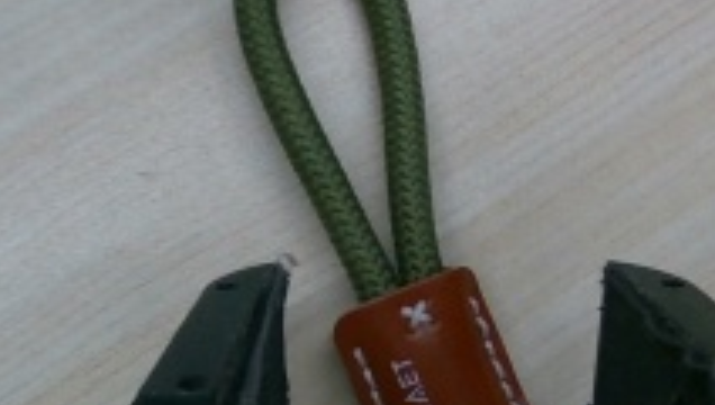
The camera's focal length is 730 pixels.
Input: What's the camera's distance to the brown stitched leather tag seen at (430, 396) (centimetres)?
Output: Approximately 11.5 centimetres.
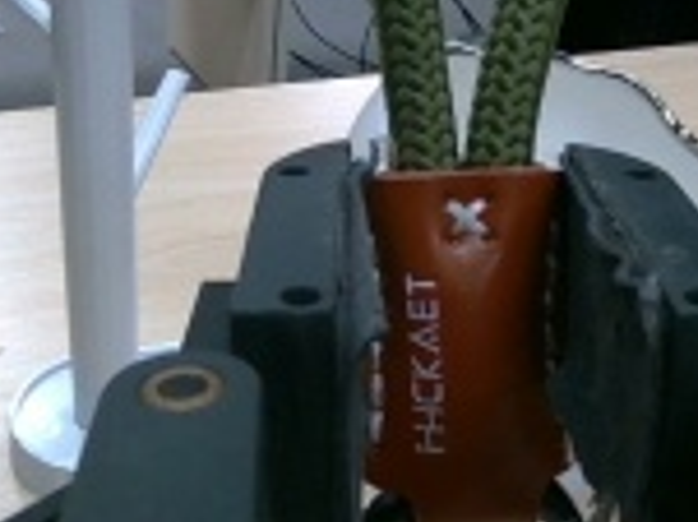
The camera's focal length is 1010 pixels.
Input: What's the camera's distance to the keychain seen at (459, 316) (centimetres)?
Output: Approximately 9.6 centimetres.
